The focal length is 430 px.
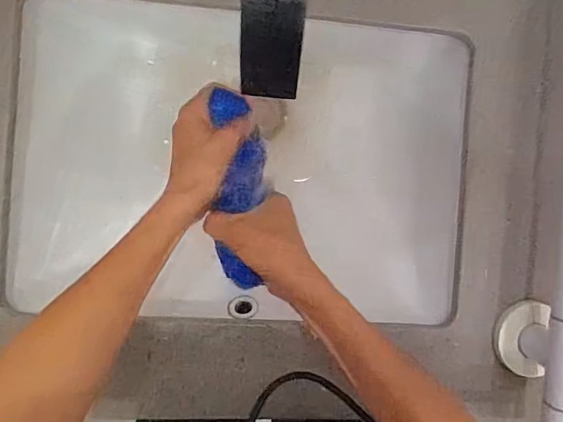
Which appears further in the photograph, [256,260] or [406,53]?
[406,53]

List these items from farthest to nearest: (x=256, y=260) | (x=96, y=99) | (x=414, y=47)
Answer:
(x=96, y=99)
(x=414, y=47)
(x=256, y=260)

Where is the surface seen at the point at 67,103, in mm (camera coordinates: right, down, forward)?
(-231, -117, 488)

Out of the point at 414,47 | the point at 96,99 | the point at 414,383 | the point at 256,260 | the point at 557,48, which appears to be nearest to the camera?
the point at 414,383

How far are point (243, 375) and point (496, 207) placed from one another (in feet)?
0.99

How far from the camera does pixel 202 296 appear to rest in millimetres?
491

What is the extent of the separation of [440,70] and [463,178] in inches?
4.96

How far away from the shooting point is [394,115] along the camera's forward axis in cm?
49.4

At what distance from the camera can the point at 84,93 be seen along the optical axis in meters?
0.50

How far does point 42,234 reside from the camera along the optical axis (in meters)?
0.47

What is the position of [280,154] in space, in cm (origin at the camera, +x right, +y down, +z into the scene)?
(-0.1, -7.1, 54.7)

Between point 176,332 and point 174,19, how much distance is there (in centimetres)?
36.4

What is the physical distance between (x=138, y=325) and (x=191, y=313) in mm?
58

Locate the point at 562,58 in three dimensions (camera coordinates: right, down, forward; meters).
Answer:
(0.280, -0.151, 0.401)

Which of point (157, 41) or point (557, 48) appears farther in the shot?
point (157, 41)

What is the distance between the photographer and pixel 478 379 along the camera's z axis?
0.44 metres

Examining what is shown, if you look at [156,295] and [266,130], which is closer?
[156,295]

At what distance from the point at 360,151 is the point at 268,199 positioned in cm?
17.6

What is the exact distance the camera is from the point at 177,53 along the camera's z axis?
547 millimetres

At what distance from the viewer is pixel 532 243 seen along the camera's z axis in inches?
16.80

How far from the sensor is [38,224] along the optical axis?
46.6 cm

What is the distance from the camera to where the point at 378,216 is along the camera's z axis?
1.696 feet

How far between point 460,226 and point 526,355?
5.67 inches
